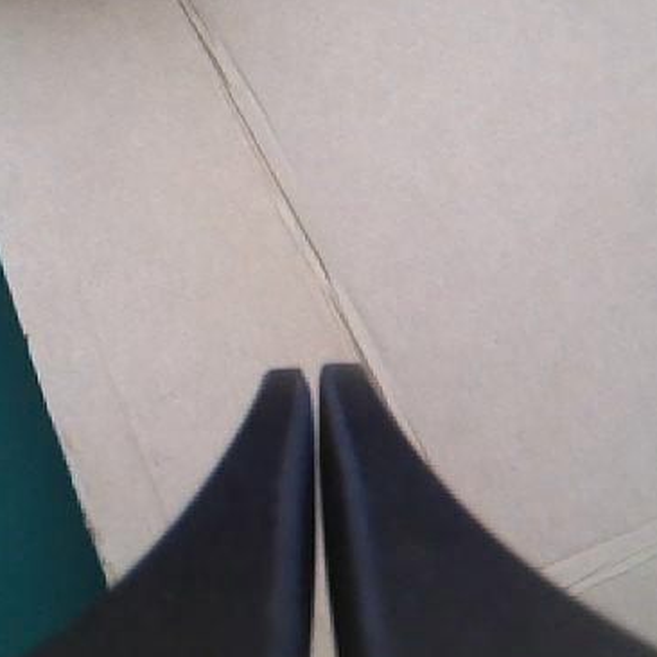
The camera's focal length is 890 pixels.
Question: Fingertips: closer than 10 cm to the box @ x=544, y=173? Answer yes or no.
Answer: no

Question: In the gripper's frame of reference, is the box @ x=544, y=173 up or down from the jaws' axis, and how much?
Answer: down 2.9 cm

